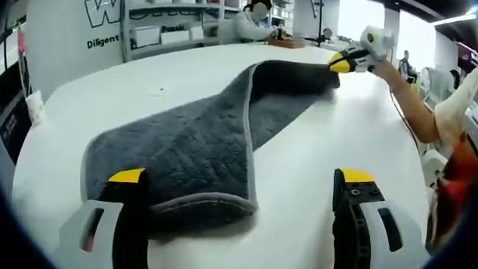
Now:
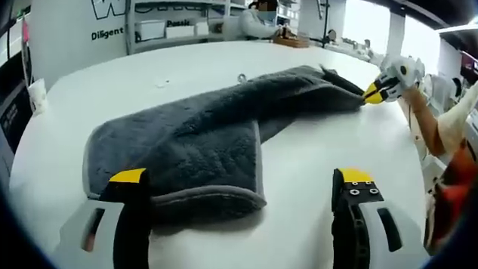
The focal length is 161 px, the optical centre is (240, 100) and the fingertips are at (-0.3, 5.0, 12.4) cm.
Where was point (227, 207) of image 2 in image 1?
[216, 214]
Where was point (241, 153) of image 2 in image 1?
[232, 159]
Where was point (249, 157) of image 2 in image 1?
[241, 163]
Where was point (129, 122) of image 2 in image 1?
[124, 132]
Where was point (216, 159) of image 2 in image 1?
[207, 167]
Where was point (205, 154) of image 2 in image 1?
[196, 162]
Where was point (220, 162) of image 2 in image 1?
[212, 169]
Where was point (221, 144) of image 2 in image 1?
[213, 151]
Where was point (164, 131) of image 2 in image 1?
[157, 141]
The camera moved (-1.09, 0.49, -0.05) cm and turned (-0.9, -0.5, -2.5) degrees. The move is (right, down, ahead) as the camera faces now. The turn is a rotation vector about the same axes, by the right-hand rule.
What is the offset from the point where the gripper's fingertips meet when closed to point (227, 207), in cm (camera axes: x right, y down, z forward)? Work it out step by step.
Match in image 1: (216, 214)
Lens distortion: too large to triangulate
Depth by eye ≈ 10.9 cm
Right of the camera ≈ -1.0 cm
Down from the camera ≈ 8.7 cm
Offset = (right, down, depth) - fingertips = (-1.0, 8.7, 10.9) - (-0.3, 5.0, 12.4) = (-0.7, 3.7, -1.5) cm
Would the fingertips close on that exact spot? no
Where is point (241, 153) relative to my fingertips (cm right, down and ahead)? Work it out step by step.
Match in image 1: (232, 159)
Lens distortion: small
With the camera's turn undone = (232, 159) rotated by (0.9, 0.5, 2.5) degrees = (231, 156)
Shift in x = 231 - 241 = -10 px
Pixels from centre = 231 - 240 = -9 px
Depth = (focal length · move right - pixels from centre · move ahead) / shift = (161 · (-1.09) - (-9) · (-0.05)) / (-10) = (-175.49 - 0.45) / (-10) = -175.94 / (-10) = 17.6 cm
Right of the camera = (x - centre x) · depth / focal length = (241 - 240) · 17.6 / 161 = 0.1 cm
Down from the camera = (y - centre y) · depth / focal length = (153 - 100) · 17.6 / 161 = 5.8 cm
Offset = (right, down, depth) - fingertips = (0.1, 5.8, 17.6) - (-0.3, 5.0, 12.4) = (0.4, 0.8, 5.2) cm
Would the fingertips close on that exact spot? no
